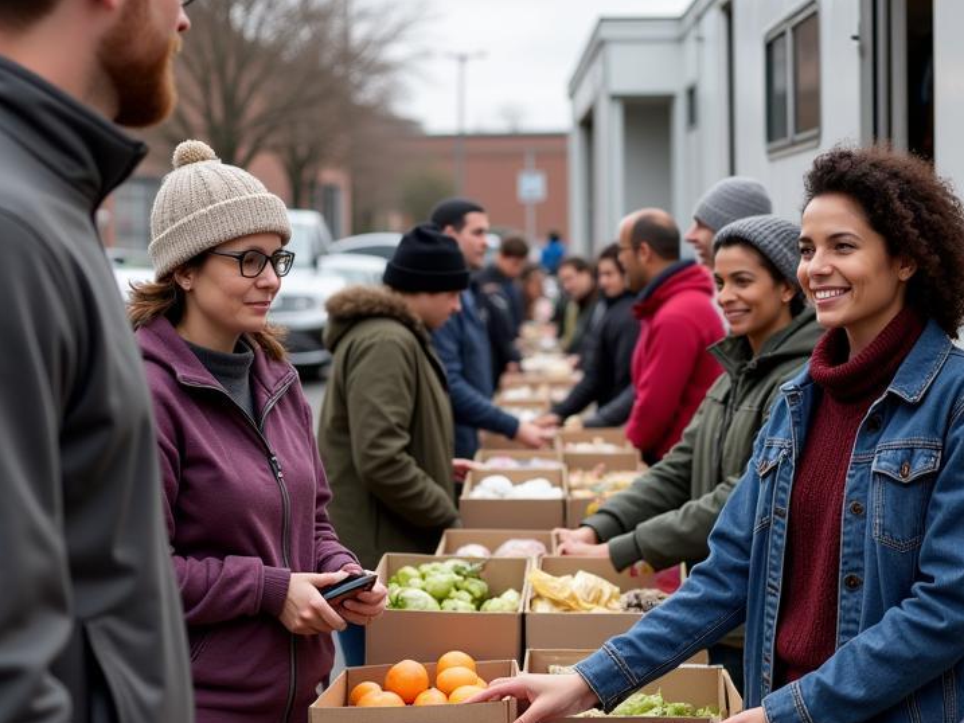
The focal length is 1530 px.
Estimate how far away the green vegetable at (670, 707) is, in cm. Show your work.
Edges: (614, 708), (720, 712)
Real size ~ 25.1 cm
Size in the image = sqrt((720 - 614)**2 + (712 - 708)**2) = 106 px
Distance from the camera = focal length * real size / size in the image = 1530 * 25.1 / 106 = 362.3 cm
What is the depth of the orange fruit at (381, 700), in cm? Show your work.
Edges: (358, 702), (406, 704)
Real size ~ 10.4 cm
Size in the image = sqrt((406 - 358)**2 + (704 - 702)**2) = 48 px
Distance from the camera = focal length * real size / size in the image = 1530 * 10.4 / 48 = 331.5 cm
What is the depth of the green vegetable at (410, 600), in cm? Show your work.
Edges: (388, 599), (438, 601)
Real size ~ 15.2 cm
Size in the image = sqrt((438 - 388)**2 + (601 - 599)**2) = 50 px
Distance from the camera = focal length * real size / size in the image = 1530 * 15.2 / 50 = 465.1 cm
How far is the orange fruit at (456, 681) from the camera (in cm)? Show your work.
Edges: (436, 683), (484, 683)
Real size ~ 11.3 cm
Size in the image = 484 - 436 = 48 px
Distance from the camera = focal length * real size / size in the image = 1530 * 11.3 / 48 = 360.2 cm
